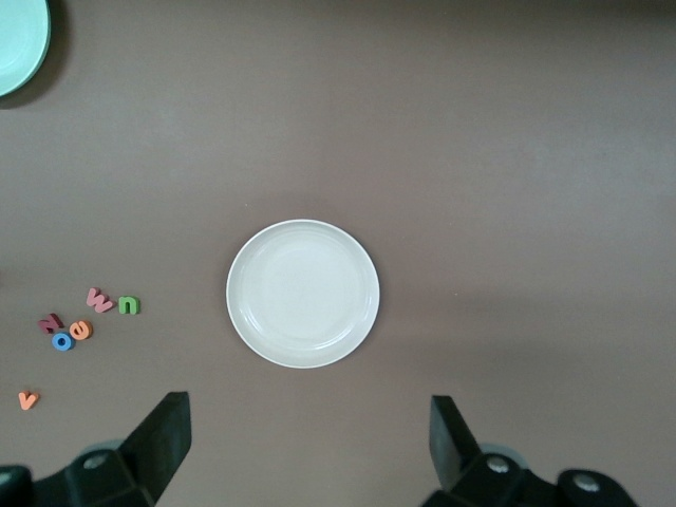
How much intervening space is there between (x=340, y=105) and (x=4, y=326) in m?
0.548

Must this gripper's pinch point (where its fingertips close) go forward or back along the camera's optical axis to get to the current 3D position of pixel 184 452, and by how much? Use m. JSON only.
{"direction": "back", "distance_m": 0.020}

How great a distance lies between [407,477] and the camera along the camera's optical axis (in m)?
0.595

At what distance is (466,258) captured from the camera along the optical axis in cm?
55.4

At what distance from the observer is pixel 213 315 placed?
0.561 meters

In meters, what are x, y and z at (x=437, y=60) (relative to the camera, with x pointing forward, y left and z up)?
(0.519, -0.124, 0.249)

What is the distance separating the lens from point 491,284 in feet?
1.833

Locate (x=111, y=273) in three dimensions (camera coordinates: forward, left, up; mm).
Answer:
(551, 311, -24)

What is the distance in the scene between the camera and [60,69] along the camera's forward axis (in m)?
0.515

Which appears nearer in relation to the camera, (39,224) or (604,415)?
(39,224)

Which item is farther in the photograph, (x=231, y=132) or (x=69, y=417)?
(x=69, y=417)

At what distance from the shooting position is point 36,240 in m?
0.543

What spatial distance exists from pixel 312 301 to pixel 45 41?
0.453m

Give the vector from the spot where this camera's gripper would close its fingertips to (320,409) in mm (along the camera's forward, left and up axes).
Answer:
(416, 18, -159)

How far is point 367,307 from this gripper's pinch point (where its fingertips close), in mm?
384

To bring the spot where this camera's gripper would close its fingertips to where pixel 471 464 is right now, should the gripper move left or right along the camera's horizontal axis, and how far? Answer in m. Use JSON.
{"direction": "right", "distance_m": 0.046}

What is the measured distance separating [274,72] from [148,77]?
0.527 feet

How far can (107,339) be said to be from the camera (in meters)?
0.563

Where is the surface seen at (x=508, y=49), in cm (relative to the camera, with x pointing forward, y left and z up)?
(51.9, -21.5, 26.4)

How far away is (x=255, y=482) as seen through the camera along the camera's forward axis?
1.947 ft

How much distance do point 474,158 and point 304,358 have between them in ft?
1.149

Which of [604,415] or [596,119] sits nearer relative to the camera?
[596,119]

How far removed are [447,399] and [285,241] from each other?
16.51 inches

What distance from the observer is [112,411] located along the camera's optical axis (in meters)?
0.577

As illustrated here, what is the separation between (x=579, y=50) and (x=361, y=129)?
0.975ft
